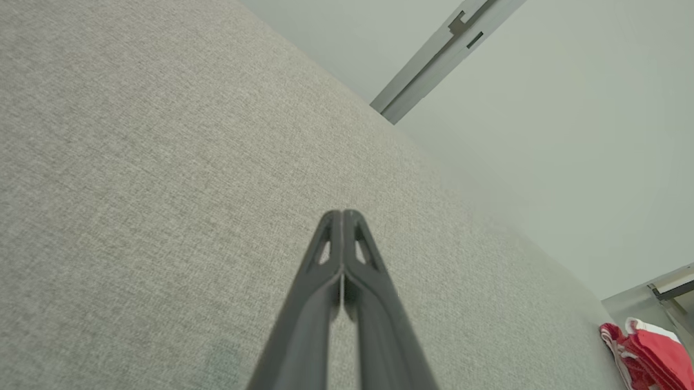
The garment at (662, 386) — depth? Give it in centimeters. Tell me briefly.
Somewhere near 38.0 centimeters.

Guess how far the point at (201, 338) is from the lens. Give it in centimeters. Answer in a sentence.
It's 14.2 centimeters away.

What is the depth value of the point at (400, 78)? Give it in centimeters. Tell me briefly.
Close to 69.3 centimeters.

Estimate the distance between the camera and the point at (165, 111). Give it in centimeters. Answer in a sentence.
That's 19.6 centimeters.

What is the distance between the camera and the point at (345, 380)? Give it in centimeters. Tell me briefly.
17.3 centimeters or so.

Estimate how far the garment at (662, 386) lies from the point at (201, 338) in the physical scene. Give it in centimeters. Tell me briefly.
Best guess: 52.2 centimeters.

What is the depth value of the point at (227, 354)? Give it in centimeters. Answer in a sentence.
I'd say 14.5 centimeters.

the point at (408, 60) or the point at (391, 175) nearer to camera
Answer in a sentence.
The point at (391, 175) is in front.

